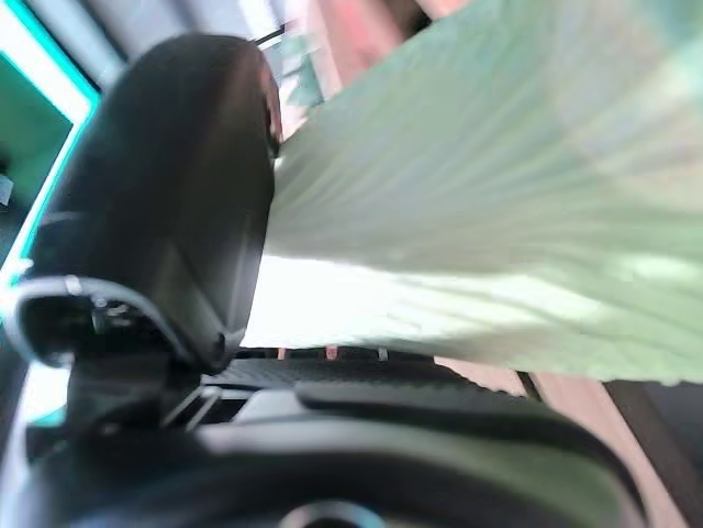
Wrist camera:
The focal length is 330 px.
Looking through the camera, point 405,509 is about 4 cm away.
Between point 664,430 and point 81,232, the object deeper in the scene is point 664,430.
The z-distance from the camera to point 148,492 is 4 cm.
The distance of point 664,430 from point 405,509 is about 27 cm.
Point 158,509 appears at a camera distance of 4 cm.
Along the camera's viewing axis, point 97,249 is 5 cm out.
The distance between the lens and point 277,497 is 4 cm.
